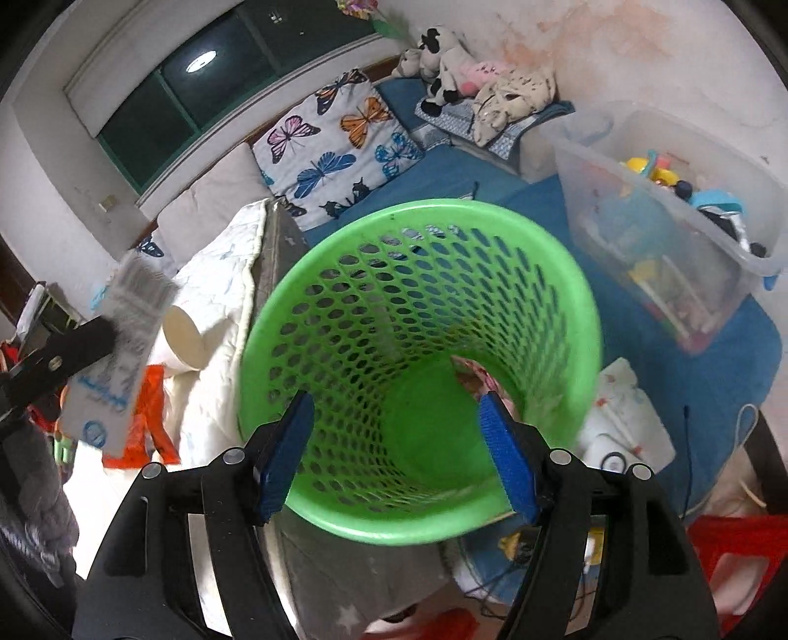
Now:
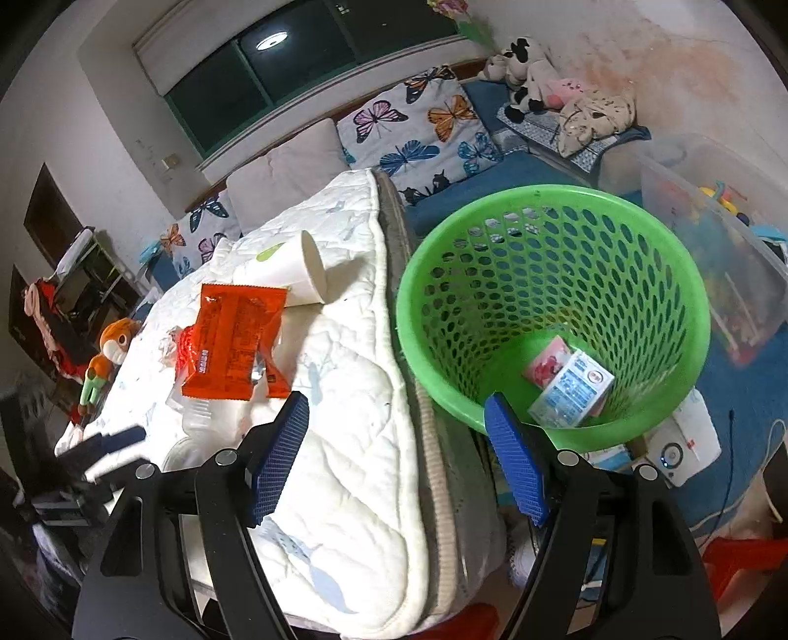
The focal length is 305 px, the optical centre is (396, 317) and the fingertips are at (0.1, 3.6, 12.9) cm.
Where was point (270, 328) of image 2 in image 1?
[155, 402]
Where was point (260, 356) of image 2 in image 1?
[149, 430]
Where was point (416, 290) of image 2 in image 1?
[259, 356]
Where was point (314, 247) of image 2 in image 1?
[183, 317]
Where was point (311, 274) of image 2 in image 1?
[177, 349]
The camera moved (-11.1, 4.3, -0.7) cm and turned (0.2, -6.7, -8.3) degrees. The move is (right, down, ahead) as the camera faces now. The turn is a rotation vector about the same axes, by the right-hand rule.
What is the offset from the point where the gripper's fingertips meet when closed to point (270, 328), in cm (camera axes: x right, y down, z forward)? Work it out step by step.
Match in image 1: (155, 402)
Lens distortion: too large to triangulate
Estimated depth ≈ 25.8 cm
Right of the camera ≈ -11.4 cm
Down from the camera ≈ 1.0 cm
From the fingertips = (right, down, depth) - fingertips = (-11.4, 1.0, 25.8) - (0.1, 3.6, 12.9) = (-11.5, -2.6, 12.9) cm
Is that point where the fingertips would close? no
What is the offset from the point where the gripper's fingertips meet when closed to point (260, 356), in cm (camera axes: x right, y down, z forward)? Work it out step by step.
Match in image 1: (149, 430)
Lens distortion: too large to triangulate
Estimated depth ≈ 24.0 cm
Right of the camera ≈ -11.7 cm
Down from the camera ≈ 3.3 cm
From the fingertips = (right, down, depth) - fingertips = (-11.7, 3.3, 24.0) - (0.1, 3.6, 12.9) = (-11.8, -0.3, 11.1) cm
Is that point where the fingertips would close? no
